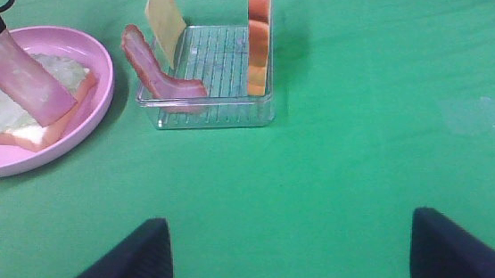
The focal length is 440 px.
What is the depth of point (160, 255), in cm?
10.9
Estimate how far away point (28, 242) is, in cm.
38.6
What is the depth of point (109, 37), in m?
0.567
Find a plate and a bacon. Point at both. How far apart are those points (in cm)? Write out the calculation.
Plate: pixel (41, 39), depth ≈ 53.7 cm
Bacon: pixel (31, 86), depth ≈ 43.8 cm
Offset across the image ≈ 7.9 cm
Depth offset = 53.7 - 43.8 = 9.9 cm
Distance = √(offset across the image² + depth offset²) = √(7.9² + 9.9²) = 12.7 cm
